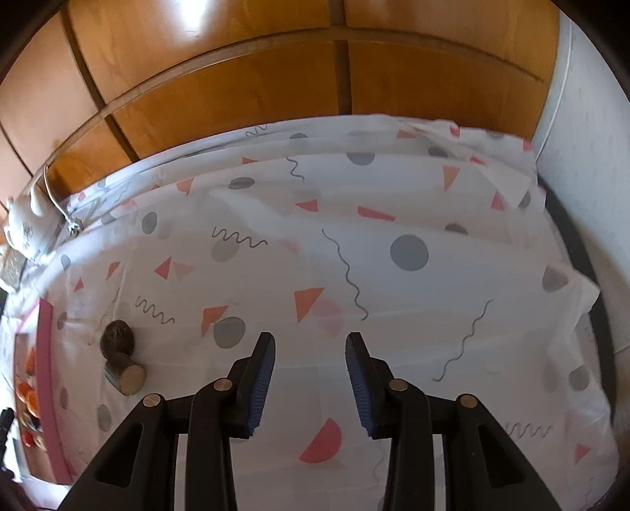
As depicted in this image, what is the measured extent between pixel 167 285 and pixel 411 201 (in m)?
0.269

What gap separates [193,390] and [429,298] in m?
0.210

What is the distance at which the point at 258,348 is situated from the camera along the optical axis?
10.1 centimetres

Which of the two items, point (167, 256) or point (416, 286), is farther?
point (167, 256)

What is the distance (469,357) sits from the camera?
0.507 ft

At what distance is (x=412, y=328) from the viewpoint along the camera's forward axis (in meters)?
0.175

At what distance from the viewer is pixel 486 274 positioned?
6.05 inches

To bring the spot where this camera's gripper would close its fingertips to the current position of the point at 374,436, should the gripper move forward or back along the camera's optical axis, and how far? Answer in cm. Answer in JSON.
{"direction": "back", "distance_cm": 6.5}

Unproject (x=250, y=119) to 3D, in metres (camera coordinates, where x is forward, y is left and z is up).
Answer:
(0.303, 0.089, 0.234)

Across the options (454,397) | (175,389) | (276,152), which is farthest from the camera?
(276,152)

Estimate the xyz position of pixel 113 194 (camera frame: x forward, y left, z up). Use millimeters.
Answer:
(327, 371, 151)

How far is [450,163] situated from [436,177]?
29 mm

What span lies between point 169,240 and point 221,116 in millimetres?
206

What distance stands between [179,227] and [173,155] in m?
0.162

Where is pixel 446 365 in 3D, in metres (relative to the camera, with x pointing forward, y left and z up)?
(0.156, -0.105, -0.070)

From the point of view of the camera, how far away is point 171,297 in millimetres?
217

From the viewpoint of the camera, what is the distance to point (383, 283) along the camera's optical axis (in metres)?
0.194

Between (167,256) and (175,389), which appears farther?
(167,256)

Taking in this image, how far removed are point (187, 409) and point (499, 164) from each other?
1.235 feet

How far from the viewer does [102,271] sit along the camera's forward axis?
0.248 meters

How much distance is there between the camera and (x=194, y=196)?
0.259 m

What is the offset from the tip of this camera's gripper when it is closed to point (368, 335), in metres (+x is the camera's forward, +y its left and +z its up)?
(0.049, -0.044, -0.010)

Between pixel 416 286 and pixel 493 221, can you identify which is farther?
pixel 493 221

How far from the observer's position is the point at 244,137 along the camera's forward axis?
12.14 inches

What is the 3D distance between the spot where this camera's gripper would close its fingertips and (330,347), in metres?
0.053

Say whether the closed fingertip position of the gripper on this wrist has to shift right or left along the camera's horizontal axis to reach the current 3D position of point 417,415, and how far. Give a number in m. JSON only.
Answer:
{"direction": "right", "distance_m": 0.032}

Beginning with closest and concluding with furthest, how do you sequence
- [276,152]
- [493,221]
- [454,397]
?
[454,397], [493,221], [276,152]
